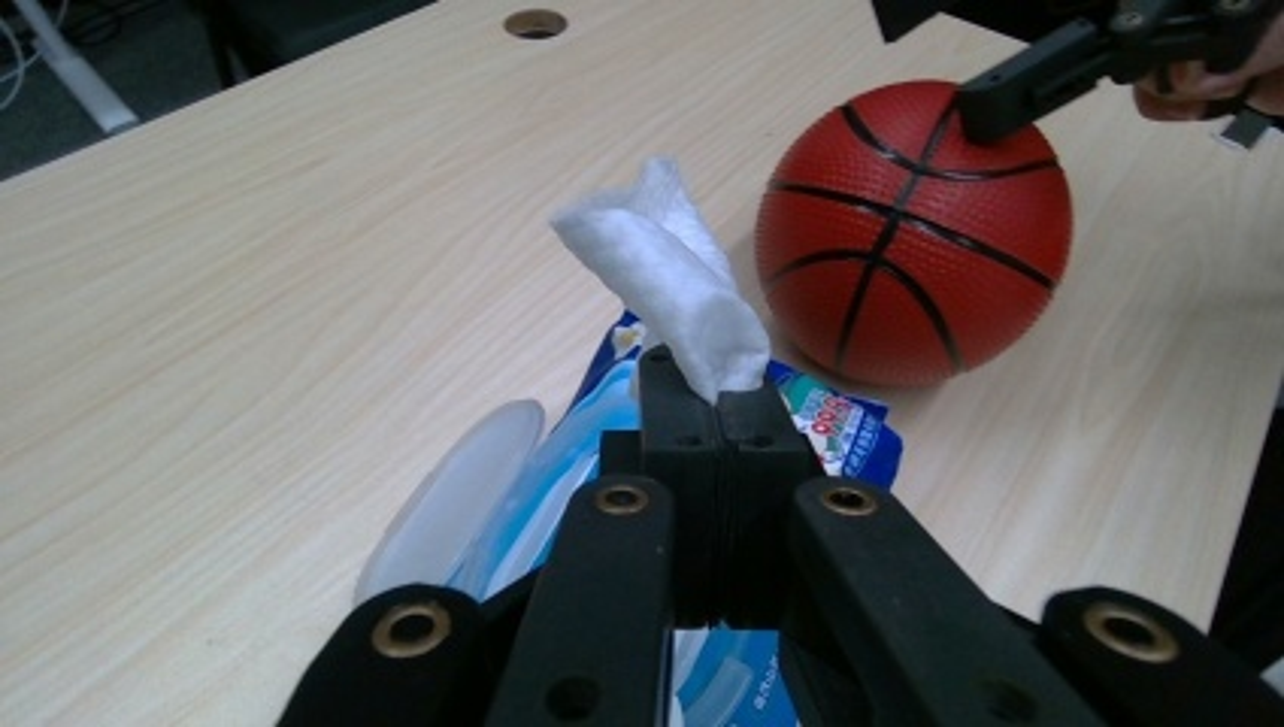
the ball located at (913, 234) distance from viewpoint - 9.2 in
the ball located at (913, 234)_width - 4.5 in
